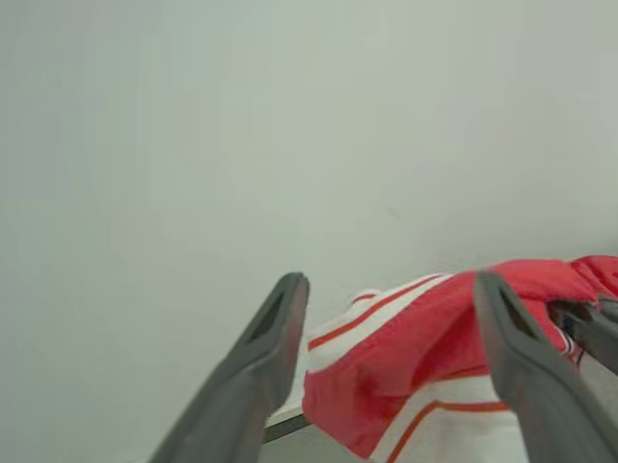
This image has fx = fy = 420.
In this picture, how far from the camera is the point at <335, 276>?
73.5 centimeters

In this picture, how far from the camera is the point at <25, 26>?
48.7 centimeters

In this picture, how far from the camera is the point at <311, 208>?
67.6 centimeters

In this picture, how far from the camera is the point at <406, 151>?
70.7 centimeters

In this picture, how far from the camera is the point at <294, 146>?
63.5 centimeters

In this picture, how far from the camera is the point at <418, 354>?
15.9 centimeters

